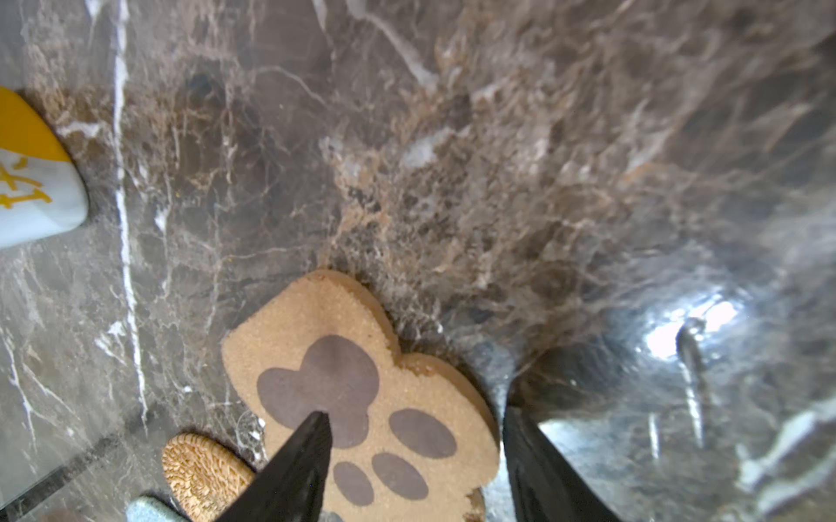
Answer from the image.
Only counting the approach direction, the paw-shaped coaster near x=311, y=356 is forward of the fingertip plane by 21 mm.
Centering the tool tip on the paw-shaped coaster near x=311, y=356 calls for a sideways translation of 40 mm left.
